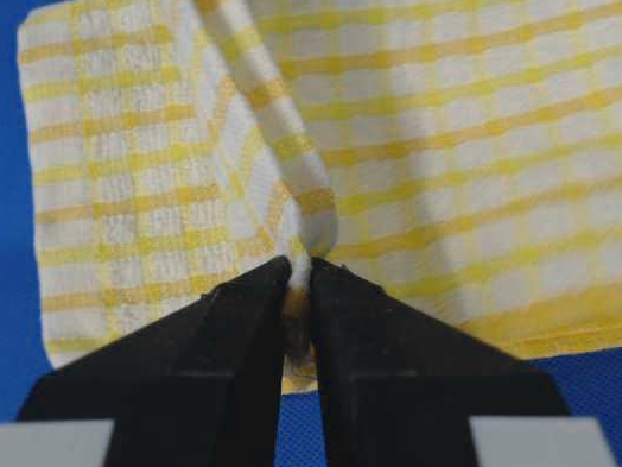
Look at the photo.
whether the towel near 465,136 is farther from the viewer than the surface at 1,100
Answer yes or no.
No.
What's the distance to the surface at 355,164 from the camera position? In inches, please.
Approx. 8.4 inches.
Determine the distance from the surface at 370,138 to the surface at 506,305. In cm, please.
Approx. 5.9 centimetres.
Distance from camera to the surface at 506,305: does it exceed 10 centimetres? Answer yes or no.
Yes.
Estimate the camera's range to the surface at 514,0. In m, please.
Approx. 0.233 metres.
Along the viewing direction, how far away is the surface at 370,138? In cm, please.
Approx. 21.7 centimetres.
